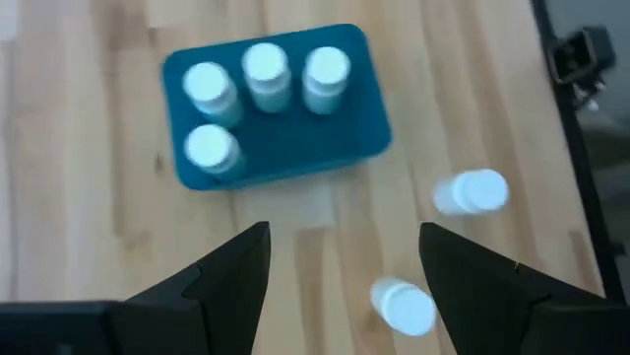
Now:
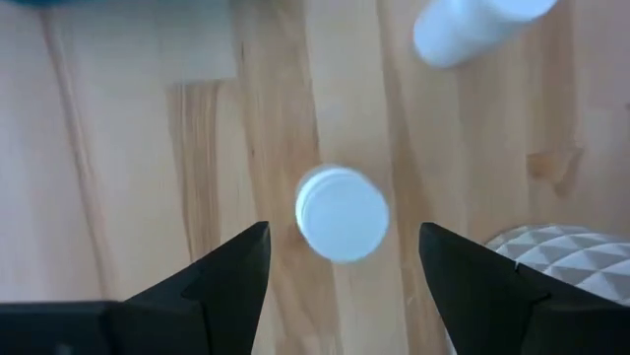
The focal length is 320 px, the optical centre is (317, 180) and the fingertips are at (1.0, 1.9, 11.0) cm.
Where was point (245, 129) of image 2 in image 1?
[338, 254]
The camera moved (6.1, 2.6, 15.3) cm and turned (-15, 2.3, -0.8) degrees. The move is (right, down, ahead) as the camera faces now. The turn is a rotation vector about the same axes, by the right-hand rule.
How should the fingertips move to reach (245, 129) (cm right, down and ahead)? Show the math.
Match in image 1: (338, 254)
Lens distortion: small
Corrected for the turn = (338, 254) rotated by (15, -2.3, 0.8) degrees = (324, 169)
Shift in x = 324 - 245 = 79 px
Pixels from centre = 324 - 317 = 7 px
Depth = (focal length * move right - pixels from centre * move ahead) / shift = (320 * 6.1 - 7 * 15.3) / 79 = (1952 - 107.1) / 79 = 1844.9 / 79 = 23.4 cm
Right of the camera = (x - centre x) * depth / focal length = (245 - 317) * 23.4 / 320 = -5.3 cm
Down from the camera = (y - centre y) * depth / focal length = (129 - 180) * 23.4 / 320 = -3.7 cm
Offset = (right, down, depth) - fingertips = (-5.3, -3.7, 23.4) - (1.0, 1.9, 11.0) = (-6.3, -5.6, 12.4) cm
Between the fingers? no
